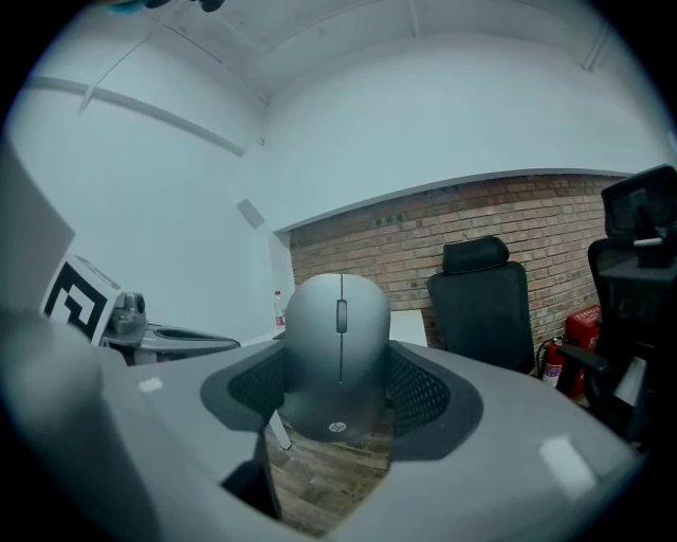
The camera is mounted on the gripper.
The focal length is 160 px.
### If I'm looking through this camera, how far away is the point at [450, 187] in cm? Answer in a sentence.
The photo places the point at [450, 187] at a depth of 76.7 centimetres.

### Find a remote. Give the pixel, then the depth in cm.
I can't spot any remote.

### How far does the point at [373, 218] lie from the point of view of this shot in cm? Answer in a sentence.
The camera depth at the point at [373, 218] is 97.4 centimetres.

